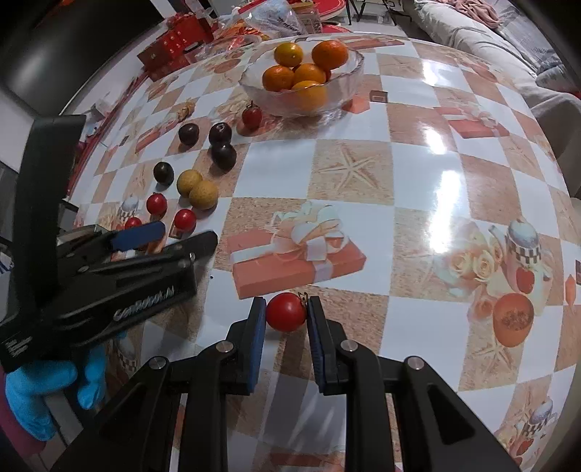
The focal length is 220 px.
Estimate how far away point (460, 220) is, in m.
0.129
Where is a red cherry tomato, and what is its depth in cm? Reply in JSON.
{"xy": [285, 310], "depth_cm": 11.1}
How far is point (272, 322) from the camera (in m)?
0.114
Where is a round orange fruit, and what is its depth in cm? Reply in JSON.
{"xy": [277, 77], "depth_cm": 18.6}
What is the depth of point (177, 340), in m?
0.163
